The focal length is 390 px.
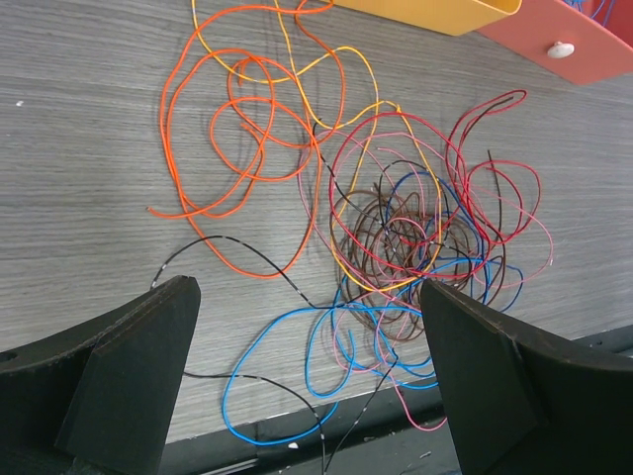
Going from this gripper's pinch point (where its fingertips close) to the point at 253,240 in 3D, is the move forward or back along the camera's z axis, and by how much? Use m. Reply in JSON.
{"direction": "forward", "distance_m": 0.128}

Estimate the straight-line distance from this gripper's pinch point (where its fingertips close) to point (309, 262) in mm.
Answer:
148

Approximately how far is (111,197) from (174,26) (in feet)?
0.383

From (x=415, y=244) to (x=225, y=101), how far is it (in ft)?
0.602

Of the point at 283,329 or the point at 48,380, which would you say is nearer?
the point at 48,380

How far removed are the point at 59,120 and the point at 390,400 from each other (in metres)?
0.325

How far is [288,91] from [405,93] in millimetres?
107

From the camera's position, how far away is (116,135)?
235 millimetres

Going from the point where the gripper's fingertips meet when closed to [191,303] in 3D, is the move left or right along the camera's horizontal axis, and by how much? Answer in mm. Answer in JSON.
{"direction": "left", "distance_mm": 42}

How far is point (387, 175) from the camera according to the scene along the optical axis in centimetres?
32.4

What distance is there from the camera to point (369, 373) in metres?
0.327

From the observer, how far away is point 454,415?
0.115 m

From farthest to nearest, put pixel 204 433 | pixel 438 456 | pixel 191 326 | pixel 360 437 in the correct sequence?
pixel 438 456 > pixel 360 437 > pixel 204 433 > pixel 191 326

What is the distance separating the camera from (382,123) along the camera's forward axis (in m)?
0.320

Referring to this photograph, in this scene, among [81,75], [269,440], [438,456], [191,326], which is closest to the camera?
[191,326]

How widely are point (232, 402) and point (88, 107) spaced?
0.214m

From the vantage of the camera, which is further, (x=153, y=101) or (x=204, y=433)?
(x=204, y=433)

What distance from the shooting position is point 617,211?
1.589ft

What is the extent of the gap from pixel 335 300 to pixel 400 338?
0.077m

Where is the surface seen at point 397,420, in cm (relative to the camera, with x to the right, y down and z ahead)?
(7.2, 16.4, 35.1)

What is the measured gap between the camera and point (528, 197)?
1.334 ft

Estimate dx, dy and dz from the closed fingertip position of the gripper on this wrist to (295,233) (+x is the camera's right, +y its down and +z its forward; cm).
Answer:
(-1.3, -2.3, 14.1)

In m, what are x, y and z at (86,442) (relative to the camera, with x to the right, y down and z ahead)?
(-0.046, 0.040, 0.076)

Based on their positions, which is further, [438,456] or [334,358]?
[438,456]

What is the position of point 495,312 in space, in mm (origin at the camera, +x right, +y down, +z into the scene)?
(48, 20, 105)

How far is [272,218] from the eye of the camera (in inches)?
11.11

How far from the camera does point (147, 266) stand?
9.72 inches
